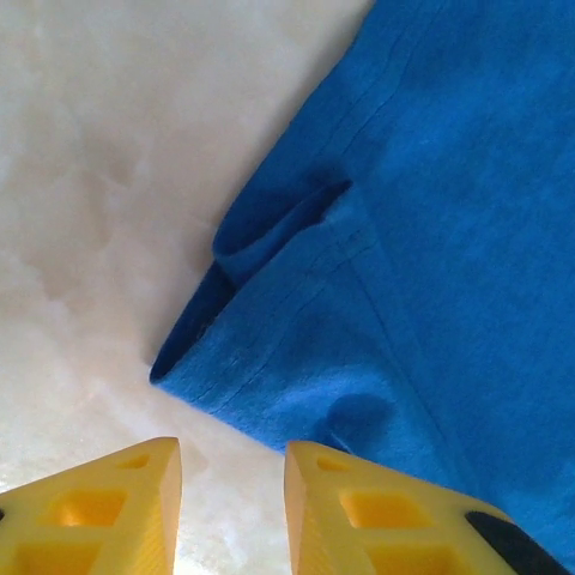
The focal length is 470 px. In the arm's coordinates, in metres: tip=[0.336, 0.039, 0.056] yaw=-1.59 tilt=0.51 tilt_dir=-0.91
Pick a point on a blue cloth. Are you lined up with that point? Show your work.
Blue cloth: pixel (406, 306)
Going straight down, the gripper lands at: (178, 400)
Error right in the picture: about 0.078 m
Error up in the picture: about 0.021 m
Picture right, in the arm's axes = (cos(yaw), sin(yaw)) = (cos(-1.59), sin(-1.59)) = (-0.019, -1.000)
Picture up, in the arm's axes = (-sin(yaw), cos(yaw)) = (1.000, -0.019)
Move = error right * picture right + error up * picture up = 0.078 * (-0.019, -1.000) + 0.021 * (1.000, -0.019) = (0.020, -0.078) m
Goal = tip + move = (0.336, 0.039) + (0.020, -0.078) = (0.356, -0.039) m
Length of the move = sqrt(0.020^2 + (-0.078)^2) = 0.081 m
Lined up (within 0.02 m)? 0.081 >= 0.02, so no
